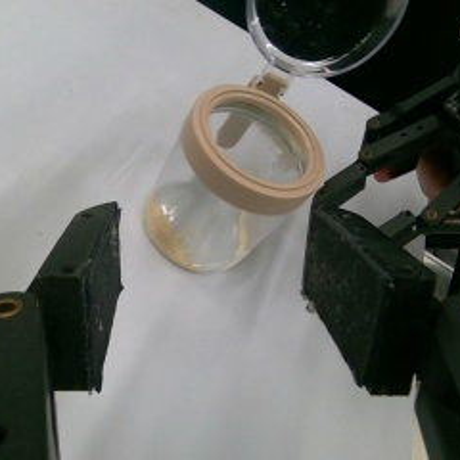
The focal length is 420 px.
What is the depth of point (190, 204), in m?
0.24
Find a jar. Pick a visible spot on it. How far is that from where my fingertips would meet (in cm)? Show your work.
Where the fingertips would meet: at (209, 237), depth ≈ 11.2 cm
Jar: at (242, 175), depth ≈ 20.2 cm
Ahead = object depth − fingertip depth = 20.2 − 11.2 = 9.0 cm
Right of the fingertips ≈ 2.4 cm
Down from the fingertips ≈ -2.9 cm
Total distance = √(ahead² + right² + down²) = √(9.0² + 2.4² + (-2.9)²) = 9.8 cm
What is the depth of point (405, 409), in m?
0.28
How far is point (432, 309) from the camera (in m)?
0.07
